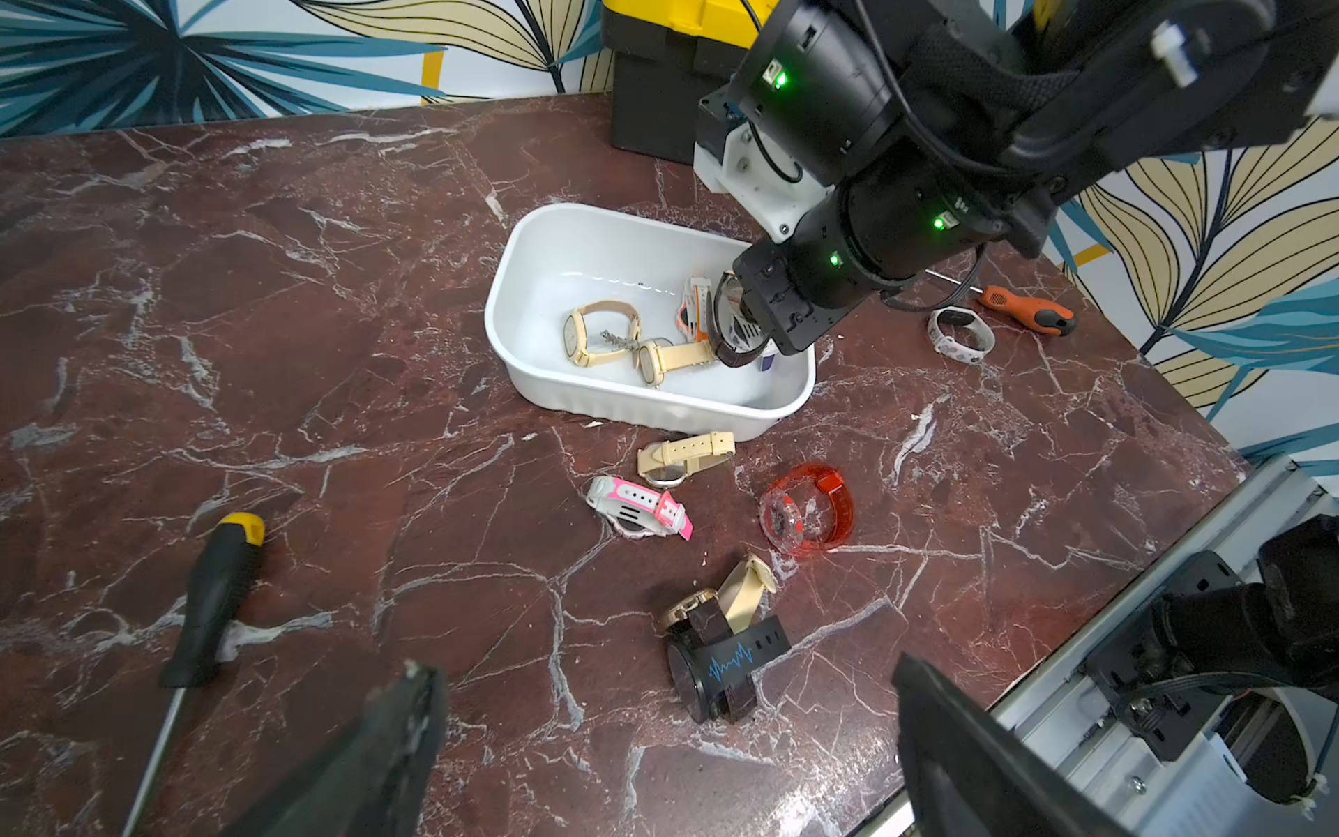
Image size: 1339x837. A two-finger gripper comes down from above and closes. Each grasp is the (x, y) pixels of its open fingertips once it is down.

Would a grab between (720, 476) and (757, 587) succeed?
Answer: No

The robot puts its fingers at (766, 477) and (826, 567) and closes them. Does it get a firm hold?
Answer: Yes

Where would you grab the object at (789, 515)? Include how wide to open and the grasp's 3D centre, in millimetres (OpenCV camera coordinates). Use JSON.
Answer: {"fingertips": [[785, 565], [804, 458]], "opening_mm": 87, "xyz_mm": [99, 67, 365]}

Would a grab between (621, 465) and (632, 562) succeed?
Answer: Yes

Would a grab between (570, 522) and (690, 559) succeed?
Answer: No

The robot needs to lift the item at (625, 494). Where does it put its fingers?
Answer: [[623, 543], [654, 485]]

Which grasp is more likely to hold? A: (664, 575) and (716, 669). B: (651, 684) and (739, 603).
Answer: B

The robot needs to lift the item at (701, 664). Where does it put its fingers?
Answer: [[704, 572], [750, 739]]

